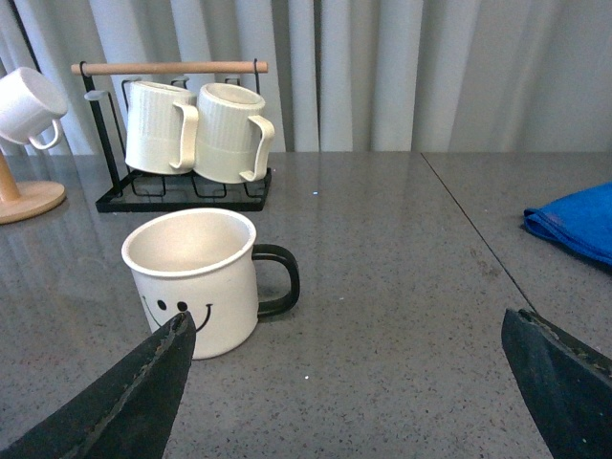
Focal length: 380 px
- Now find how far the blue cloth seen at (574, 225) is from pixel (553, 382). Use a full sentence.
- The segment joining pixel (553, 382) and the blue cloth seen at (574, 225) has a length of 42.8 centimeters.
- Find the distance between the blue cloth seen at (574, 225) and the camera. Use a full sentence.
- From where the picture was taken, the blue cloth seen at (574, 225) is about 42.7 centimeters away.
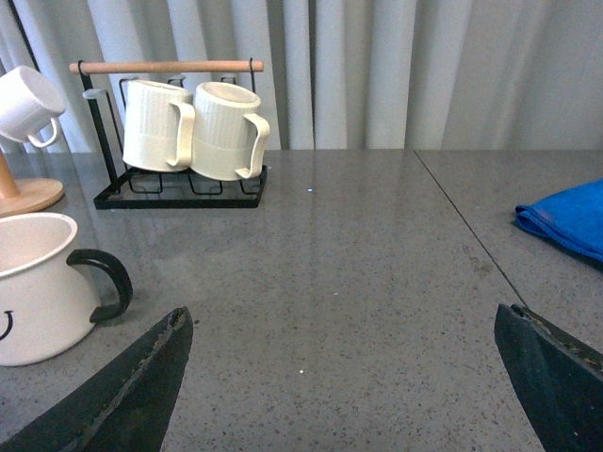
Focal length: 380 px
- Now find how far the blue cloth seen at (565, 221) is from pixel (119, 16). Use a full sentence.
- The segment joining pixel (119, 16) and the blue cloth seen at (565, 221) has a length of 72.0 centimeters.
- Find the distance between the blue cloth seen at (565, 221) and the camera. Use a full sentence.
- From where the picture was taken, the blue cloth seen at (565, 221) is about 42.7 centimeters away.
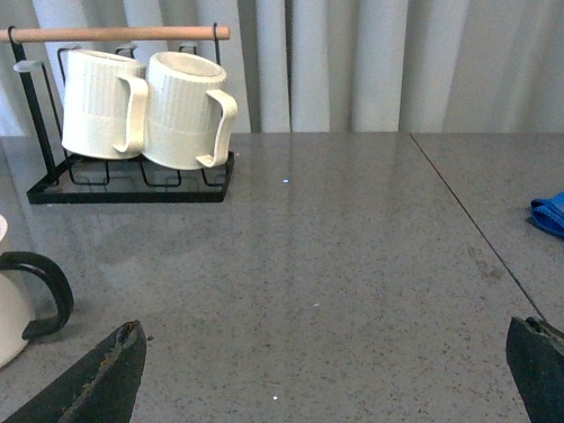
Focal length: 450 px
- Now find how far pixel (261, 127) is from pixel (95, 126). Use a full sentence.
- The segment joining pixel (95, 126) and pixel (261, 127) has a length of 35.3 centimeters.
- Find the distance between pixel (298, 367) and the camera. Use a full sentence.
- From where the picture was taken, pixel (298, 367) is about 29.5 centimeters away.
